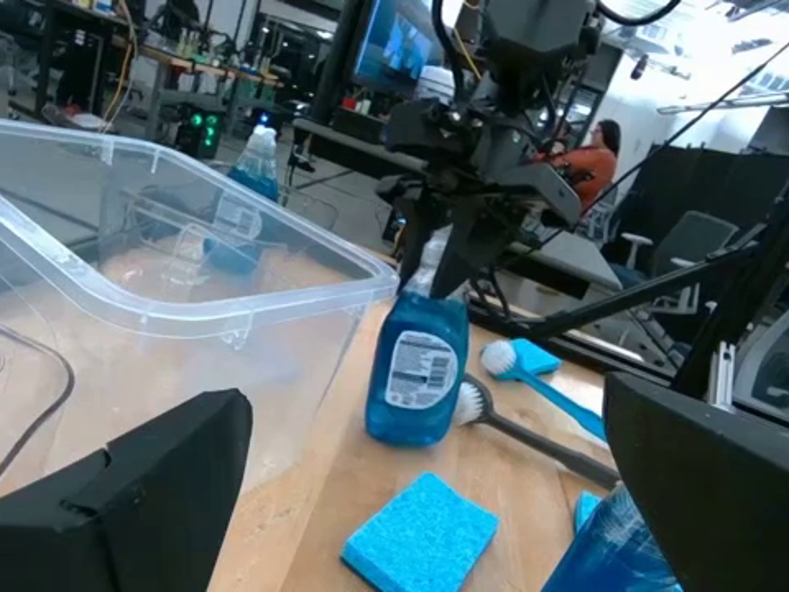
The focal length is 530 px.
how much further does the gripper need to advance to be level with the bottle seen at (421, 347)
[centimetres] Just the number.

25.8

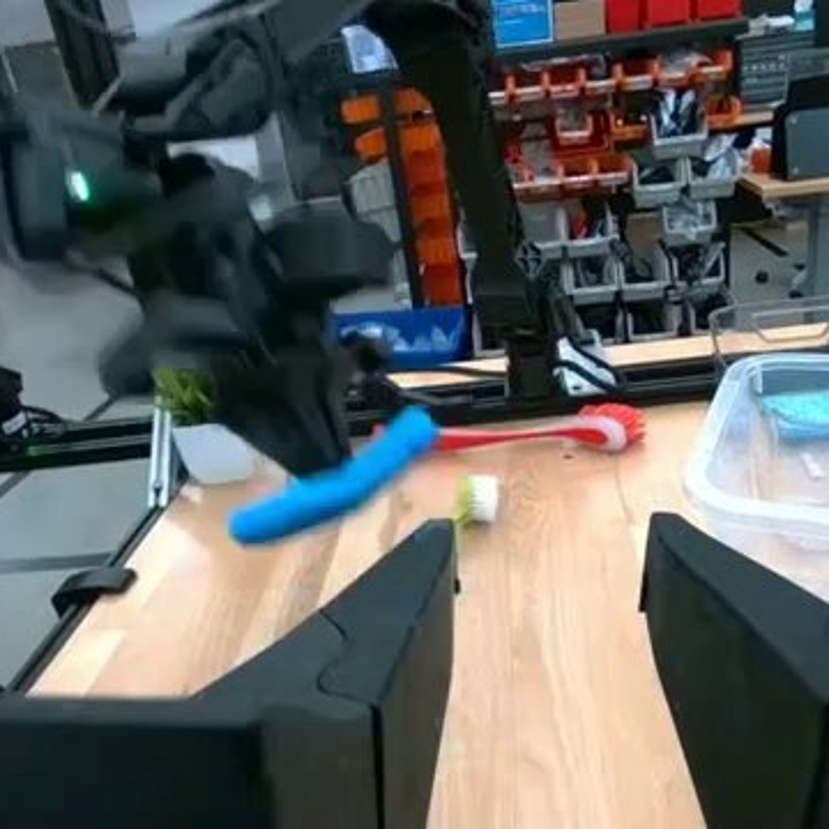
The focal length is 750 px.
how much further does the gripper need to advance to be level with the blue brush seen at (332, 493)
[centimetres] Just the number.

22.1

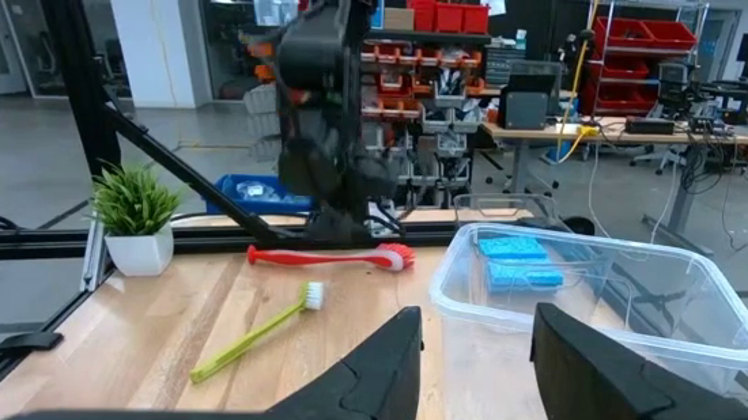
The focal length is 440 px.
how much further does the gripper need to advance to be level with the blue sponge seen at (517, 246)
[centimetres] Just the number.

37.1

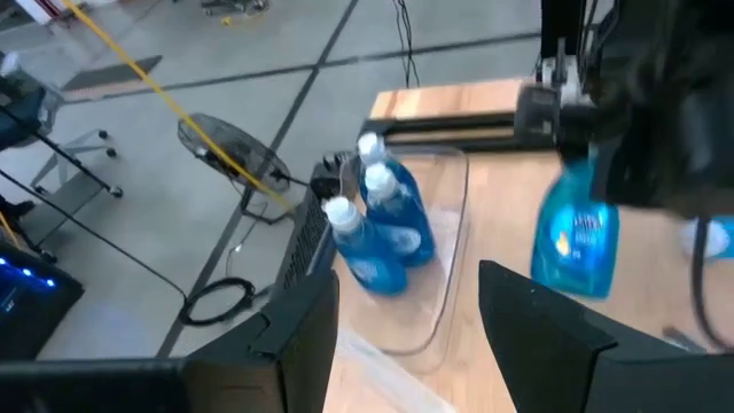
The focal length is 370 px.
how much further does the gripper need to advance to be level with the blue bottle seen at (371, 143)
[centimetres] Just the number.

30.9

